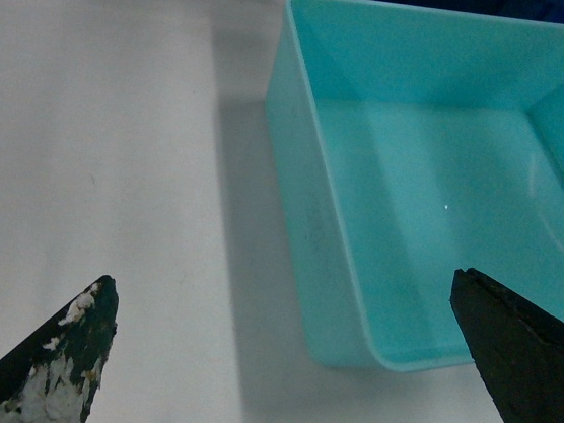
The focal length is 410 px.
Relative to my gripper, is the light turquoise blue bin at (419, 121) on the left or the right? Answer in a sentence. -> The light turquoise blue bin at (419, 121) is positioned to the gripper's right.
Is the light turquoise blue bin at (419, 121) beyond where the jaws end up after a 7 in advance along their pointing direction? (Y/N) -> Y.
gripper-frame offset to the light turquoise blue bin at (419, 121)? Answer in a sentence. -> Measured from the fingertips in the tool frame, the light turquoise blue bin at (419, 121) lies 6.0 in right, 2.6 in down and 11.6 in forward.
